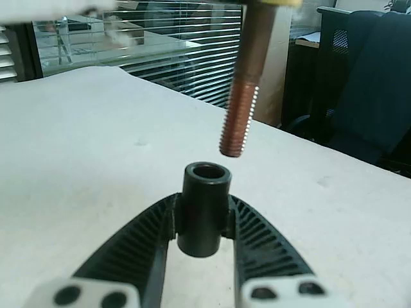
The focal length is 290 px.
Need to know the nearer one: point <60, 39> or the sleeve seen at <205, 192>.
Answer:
The sleeve seen at <205, 192> is in front.
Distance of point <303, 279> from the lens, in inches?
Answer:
3.2 inches or so.
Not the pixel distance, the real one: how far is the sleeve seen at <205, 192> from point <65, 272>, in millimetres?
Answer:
approx 188 millimetres
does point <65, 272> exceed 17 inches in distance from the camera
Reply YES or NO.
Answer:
NO.
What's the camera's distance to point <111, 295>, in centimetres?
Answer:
Looks like 7.3 centimetres.
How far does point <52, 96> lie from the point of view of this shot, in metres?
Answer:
It's roughly 0.564 metres from the lens.
